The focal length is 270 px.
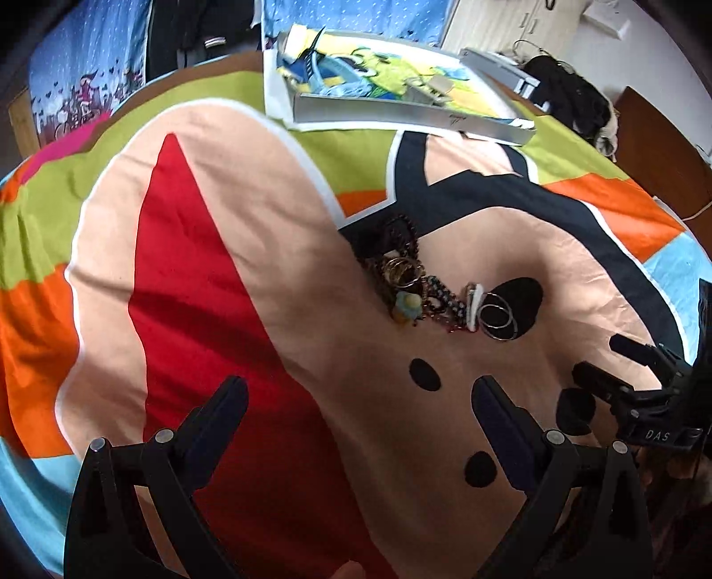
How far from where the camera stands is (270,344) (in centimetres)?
18.3

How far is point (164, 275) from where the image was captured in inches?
6.97

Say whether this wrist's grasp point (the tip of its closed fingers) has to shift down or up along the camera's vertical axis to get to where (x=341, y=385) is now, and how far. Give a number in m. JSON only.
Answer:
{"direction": "down", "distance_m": 0.021}

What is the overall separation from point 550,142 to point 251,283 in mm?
525

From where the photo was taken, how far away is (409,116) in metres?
0.24

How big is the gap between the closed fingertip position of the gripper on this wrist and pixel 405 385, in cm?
5.4

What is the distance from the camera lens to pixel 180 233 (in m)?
0.18

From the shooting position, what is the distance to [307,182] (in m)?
0.23

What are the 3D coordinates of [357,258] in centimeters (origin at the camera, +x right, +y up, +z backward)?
(0.0, 3.6, -23.3)

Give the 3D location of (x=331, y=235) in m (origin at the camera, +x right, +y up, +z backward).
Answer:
(-0.022, 0.056, -0.232)

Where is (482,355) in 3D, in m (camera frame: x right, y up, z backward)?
(0.109, -0.048, -0.218)

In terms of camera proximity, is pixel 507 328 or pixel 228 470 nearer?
pixel 228 470

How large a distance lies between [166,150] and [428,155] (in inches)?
10.54

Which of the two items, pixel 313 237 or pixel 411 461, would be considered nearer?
pixel 411 461

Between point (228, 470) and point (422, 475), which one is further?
point (422, 475)

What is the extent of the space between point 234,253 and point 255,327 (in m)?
0.07

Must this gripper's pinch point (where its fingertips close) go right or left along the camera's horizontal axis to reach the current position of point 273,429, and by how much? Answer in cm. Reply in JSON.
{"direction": "left", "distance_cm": 5.0}

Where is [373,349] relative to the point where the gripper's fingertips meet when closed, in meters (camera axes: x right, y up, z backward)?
(0.011, 0.001, -0.055)

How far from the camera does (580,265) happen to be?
0.27m

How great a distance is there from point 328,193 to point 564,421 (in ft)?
0.96

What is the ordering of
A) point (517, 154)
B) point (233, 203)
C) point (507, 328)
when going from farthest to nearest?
point (517, 154), point (507, 328), point (233, 203)

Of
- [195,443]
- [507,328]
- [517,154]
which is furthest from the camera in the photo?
[517,154]

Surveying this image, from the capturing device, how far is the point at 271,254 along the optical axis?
0.694 feet

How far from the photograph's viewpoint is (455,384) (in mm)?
186

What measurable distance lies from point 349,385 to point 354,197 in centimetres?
16.5

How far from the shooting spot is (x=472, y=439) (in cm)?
15.4

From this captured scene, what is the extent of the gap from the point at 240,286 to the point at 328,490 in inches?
6.09
